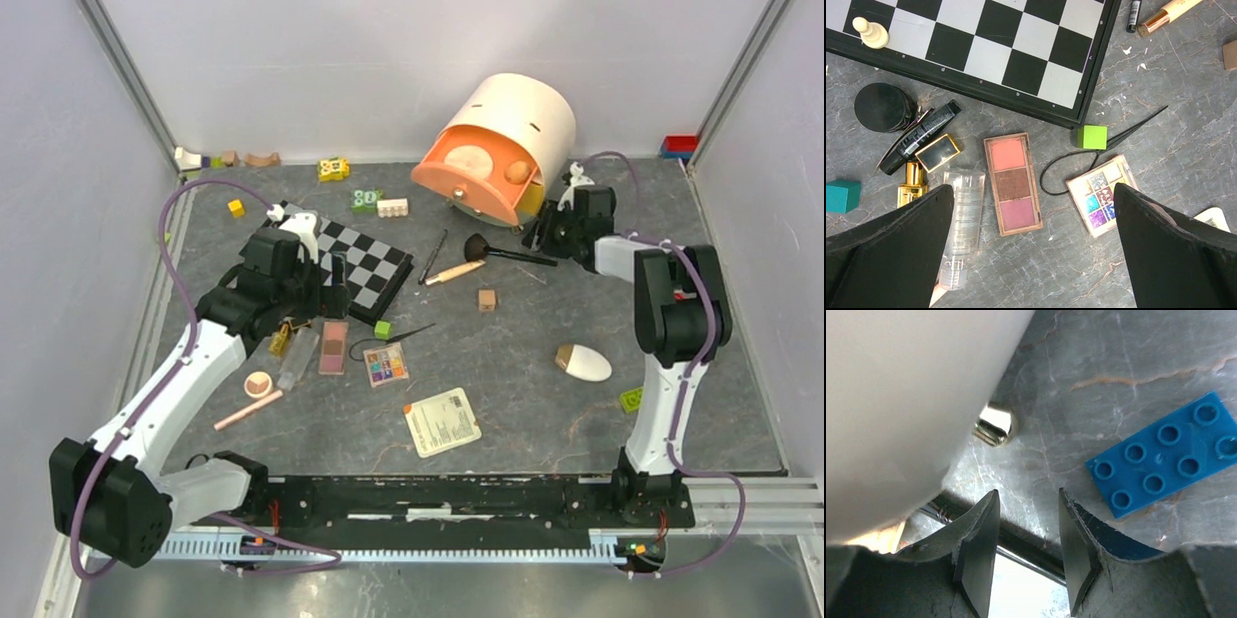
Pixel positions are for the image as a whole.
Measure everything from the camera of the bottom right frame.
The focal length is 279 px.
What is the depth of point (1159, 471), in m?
0.125
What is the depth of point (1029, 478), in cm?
16.3
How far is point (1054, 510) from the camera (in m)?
0.157
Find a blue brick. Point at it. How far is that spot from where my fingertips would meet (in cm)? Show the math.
Where the fingertips would meet: at (1028, 496), depth ≈ 15.0 cm
Blue brick: at (1170, 451), depth ≈ 12.2 cm
Forward = object depth - fingertip depth = 12.2 - 15.0 = -2.8 cm
Right of the fingertips ≈ 6.3 cm
Down from the fingertips ≈ -2.3 cm
Straight-line distance = √(forward² + right² + down²) = √((-2.8)² + 6.3² + (-2.3)²) = 7.3 cm
